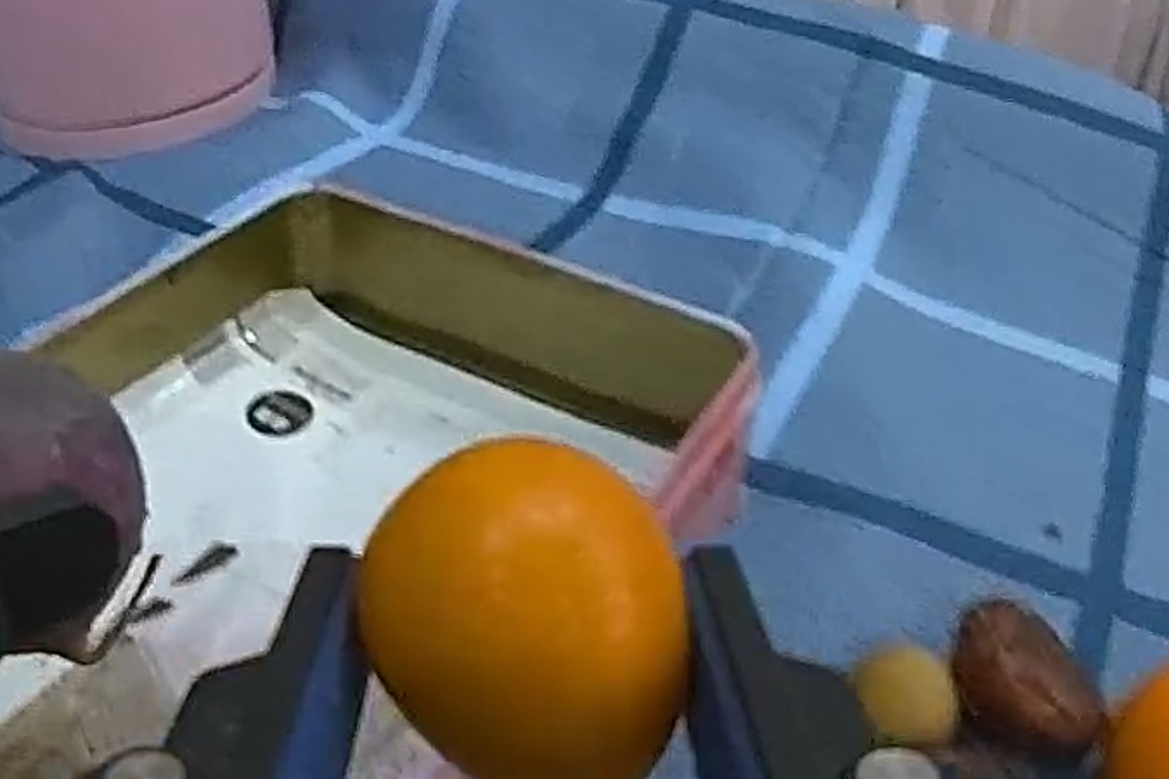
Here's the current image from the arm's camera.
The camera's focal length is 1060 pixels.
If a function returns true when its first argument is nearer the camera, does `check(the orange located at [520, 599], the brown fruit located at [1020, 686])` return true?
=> yes
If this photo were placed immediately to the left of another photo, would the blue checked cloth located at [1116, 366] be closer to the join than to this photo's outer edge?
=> yes
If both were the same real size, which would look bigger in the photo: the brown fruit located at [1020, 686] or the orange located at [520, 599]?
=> the orange
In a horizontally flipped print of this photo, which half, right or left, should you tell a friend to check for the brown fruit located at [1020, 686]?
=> left
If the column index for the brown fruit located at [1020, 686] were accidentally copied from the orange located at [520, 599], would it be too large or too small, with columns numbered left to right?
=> too small
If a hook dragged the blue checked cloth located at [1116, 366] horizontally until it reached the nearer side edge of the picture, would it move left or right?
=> right
